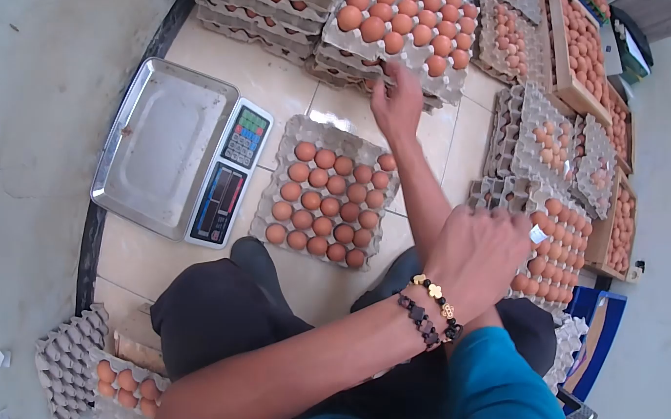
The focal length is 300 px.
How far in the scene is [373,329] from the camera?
204mm

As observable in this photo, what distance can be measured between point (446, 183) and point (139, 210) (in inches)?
29.93

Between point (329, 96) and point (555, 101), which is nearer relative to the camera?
point (329, 96)

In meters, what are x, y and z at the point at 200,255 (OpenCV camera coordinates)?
(-0.304, 0.108, 0.625)

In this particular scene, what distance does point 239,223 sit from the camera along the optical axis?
0.65 m

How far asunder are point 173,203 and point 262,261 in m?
0.22

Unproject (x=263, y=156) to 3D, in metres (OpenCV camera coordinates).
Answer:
(-0.162, -0.118, 0.653)

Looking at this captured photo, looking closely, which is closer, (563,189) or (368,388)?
(368,388)

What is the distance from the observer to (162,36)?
20.46 inches

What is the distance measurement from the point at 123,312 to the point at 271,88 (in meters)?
0.68

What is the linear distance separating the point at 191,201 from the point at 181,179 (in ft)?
0.16

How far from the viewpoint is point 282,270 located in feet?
2.16

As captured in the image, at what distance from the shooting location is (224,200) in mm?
604

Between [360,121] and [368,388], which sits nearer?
[368,388]

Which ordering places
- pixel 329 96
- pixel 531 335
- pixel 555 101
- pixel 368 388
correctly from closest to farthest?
pixel 531 335, pixel 368 388, pixel 329 96, pixel 555 101

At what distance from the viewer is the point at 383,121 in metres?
0.45

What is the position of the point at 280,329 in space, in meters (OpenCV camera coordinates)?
(-0.052, 0.116, 0.270)

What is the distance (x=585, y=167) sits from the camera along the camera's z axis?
2.448 ft

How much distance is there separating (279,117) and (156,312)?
0.53m

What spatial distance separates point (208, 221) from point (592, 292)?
1.28 meters

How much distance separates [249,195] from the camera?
2.135ft

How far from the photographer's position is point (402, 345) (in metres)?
0.20

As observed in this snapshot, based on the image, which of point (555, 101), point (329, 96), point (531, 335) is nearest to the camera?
point (531, 335)
